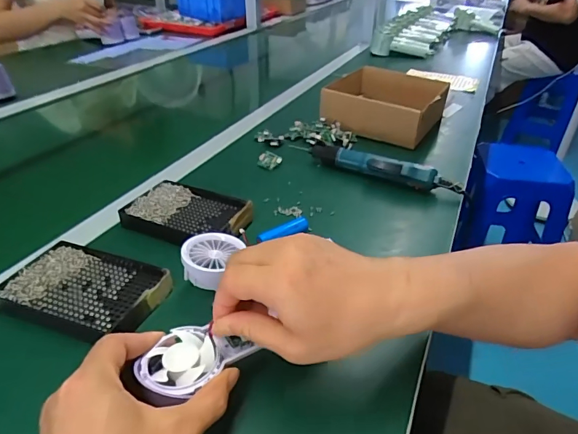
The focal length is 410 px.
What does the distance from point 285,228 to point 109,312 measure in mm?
209

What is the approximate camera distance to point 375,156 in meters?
0.62

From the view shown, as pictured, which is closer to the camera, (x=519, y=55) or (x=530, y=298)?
(x=530, y=298)

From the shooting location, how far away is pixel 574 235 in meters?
1.56

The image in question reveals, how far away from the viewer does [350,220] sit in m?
0.55

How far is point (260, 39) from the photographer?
1662 millimetres

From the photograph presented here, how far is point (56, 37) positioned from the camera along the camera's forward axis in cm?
141.7

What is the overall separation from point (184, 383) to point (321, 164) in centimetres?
43.1

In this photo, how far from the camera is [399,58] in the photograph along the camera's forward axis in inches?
48.59

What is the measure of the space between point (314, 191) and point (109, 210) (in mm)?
272

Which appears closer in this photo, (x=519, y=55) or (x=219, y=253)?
(x=219, y=253)

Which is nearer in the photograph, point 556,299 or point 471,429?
point 556,299

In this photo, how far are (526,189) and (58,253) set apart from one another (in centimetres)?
125.9

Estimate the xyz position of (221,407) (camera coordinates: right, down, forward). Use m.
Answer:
(-0.045, 0.130, 0.280)

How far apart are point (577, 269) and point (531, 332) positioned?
0.07m

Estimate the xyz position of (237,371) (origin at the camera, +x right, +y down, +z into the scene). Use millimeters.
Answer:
(-38, 116, 308)

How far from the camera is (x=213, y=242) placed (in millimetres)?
426

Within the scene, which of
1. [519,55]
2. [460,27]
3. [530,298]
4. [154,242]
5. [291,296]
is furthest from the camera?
[519,55]

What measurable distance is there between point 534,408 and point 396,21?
128.2 cm

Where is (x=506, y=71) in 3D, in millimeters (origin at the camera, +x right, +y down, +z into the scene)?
(1272, -845, 2345)

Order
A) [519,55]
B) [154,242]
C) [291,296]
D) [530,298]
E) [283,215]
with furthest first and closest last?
[519,55], [283,215], [154,242], [530,298], [291,296]

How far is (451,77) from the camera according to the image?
108.6cm

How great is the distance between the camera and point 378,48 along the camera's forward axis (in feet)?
4.26
